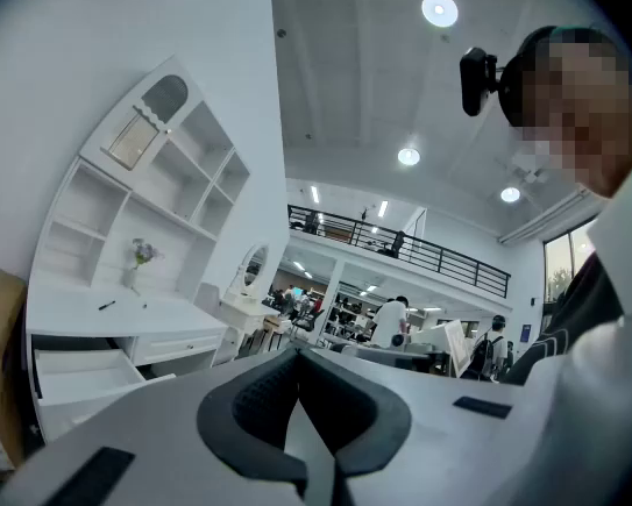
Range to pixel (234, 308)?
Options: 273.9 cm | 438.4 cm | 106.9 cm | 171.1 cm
171.1 cm
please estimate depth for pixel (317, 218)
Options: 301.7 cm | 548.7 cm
548.7 cm
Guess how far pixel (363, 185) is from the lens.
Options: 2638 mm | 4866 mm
4866 mm
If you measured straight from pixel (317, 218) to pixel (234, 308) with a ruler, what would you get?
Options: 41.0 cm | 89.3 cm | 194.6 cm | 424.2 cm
424.2 cm
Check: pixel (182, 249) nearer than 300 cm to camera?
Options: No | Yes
Yes
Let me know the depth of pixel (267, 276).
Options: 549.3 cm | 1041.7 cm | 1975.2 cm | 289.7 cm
289.7 cm
